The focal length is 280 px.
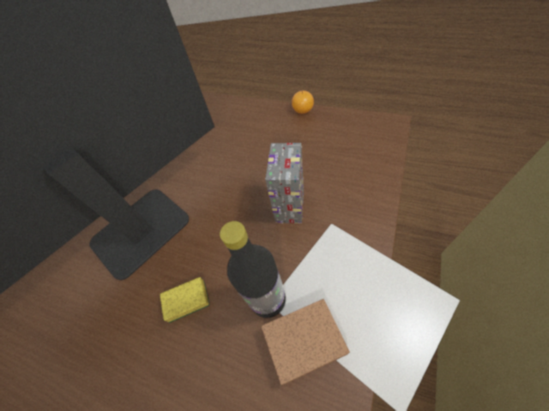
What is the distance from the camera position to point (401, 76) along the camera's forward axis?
7.268 ft

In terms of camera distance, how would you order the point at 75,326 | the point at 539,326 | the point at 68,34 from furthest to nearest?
the point at 539,326 → the point at 75,326 → the point at 68,34

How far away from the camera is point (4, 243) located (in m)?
0.48

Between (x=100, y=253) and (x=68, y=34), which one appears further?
(x=100, y=253)

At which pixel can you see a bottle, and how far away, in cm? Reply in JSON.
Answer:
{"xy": [253, 272], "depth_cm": 38.5}

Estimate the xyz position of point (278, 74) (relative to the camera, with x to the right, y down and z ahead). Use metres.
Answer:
(0.034, -1.160, 2.443)

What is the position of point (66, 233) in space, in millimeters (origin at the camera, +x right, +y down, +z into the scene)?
(-421, 56, 561)

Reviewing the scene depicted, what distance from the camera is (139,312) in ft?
1.96

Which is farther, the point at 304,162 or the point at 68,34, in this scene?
the point at 304,162

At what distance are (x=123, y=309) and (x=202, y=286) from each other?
18.7 centimetres

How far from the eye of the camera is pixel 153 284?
62.8cm

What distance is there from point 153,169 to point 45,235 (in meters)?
0.24

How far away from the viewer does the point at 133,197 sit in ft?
2.56

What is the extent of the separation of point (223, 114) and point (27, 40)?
0.58 metres

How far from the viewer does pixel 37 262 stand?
546mm

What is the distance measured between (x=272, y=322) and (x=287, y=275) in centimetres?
11.4

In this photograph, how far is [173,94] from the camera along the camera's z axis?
1.909 feet

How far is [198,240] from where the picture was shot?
677 millimetres

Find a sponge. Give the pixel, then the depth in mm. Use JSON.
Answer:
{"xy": [184, 300], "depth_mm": 573}

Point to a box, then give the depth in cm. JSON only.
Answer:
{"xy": [304, 341], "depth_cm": 49.1}
